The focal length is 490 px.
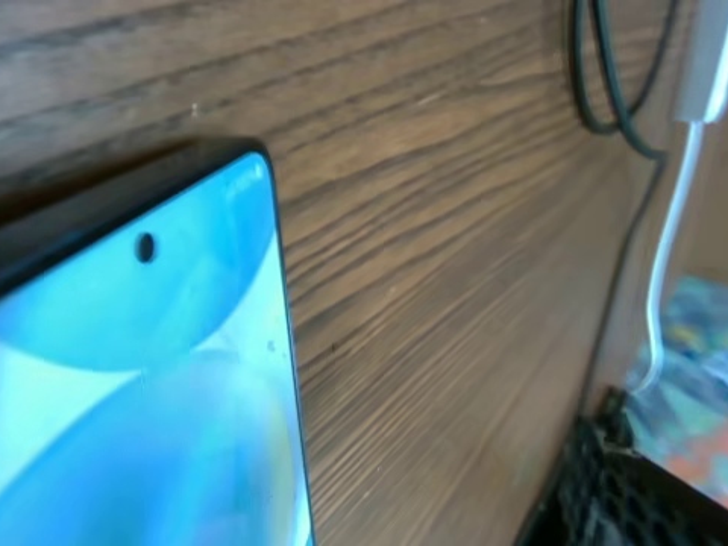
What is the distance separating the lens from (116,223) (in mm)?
62

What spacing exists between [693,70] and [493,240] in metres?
0.293

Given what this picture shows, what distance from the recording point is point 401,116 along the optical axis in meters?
0.121

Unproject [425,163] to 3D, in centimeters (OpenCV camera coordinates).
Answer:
(1.7, -3.0, 13.4)

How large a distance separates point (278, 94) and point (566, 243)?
7.98 inches

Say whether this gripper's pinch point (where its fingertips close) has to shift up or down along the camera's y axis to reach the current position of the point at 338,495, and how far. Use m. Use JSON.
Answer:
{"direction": "down", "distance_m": 0.034}

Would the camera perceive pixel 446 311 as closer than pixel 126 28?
No

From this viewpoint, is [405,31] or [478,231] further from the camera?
[478,231]

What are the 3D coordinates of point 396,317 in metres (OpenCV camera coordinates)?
(0.010, 0.013, 0.146)

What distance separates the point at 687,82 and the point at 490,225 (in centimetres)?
29.7

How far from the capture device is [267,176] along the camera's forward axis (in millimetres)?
82

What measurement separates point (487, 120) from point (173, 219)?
115 mm

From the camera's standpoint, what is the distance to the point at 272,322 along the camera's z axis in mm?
91

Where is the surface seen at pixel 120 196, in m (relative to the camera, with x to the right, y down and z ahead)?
(-0.033, -0.010, 0.068)

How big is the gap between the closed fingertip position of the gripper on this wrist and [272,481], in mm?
25

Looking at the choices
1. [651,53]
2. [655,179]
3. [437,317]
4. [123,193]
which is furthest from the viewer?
[655,179]

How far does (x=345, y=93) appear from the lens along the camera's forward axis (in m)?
0.105

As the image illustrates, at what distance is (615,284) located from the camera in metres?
0.382

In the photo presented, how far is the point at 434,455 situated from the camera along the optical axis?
0.198 metres

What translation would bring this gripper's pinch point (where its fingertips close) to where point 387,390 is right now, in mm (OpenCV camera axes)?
(4, 3, 59)

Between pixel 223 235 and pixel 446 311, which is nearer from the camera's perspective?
pixel 223 235

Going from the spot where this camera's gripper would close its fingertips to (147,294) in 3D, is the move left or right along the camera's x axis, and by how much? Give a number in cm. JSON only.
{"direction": "left", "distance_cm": 3.2}

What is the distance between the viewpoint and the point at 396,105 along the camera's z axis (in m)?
0.119

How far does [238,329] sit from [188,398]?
13 millimetres

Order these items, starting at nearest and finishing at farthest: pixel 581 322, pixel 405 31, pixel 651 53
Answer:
1. pixel 405 31
2. pixel 651 53
3. pixel 581 322

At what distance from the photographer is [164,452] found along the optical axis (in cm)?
7.5
